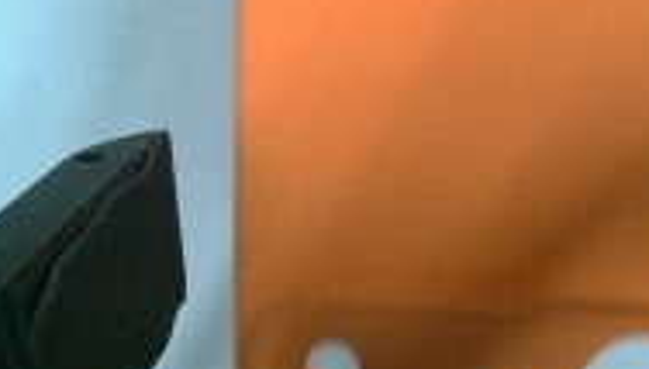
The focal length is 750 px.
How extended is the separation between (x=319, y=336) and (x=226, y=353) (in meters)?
0.072

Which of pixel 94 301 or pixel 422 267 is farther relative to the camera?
pixel 422 267

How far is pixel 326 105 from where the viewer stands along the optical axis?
0.100 m

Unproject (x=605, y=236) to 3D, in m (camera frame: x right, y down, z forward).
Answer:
(0.038, 0.007, 0.097)

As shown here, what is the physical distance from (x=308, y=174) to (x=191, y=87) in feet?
0.224

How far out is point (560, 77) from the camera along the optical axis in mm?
94

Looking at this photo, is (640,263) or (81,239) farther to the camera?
(640,263)

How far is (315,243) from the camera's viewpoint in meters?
0.102

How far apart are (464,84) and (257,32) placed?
0.028m

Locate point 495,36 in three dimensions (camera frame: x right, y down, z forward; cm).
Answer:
(2.2, -1.9, 9.5)

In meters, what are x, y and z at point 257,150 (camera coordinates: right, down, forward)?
(-0.009, -0.005, 0.102)

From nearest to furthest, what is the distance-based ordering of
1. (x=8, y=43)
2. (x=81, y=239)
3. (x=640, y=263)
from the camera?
(x=81, y=239) < (x=640, y=263) < (x=8, y=43)

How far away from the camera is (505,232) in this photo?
0.099 meters

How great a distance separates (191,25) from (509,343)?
0.317 feet

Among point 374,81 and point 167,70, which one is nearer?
point 374,81

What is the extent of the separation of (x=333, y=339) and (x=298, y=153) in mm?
26

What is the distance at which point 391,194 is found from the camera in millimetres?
100

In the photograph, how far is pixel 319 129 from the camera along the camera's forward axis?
10.1cm

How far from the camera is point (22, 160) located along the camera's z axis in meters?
0.159

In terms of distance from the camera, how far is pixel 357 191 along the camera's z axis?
3.97 inches

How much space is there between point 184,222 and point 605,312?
9.5 cm

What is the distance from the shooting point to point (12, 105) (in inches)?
6.19

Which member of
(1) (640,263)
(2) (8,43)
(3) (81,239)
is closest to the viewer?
(3) (81,239)
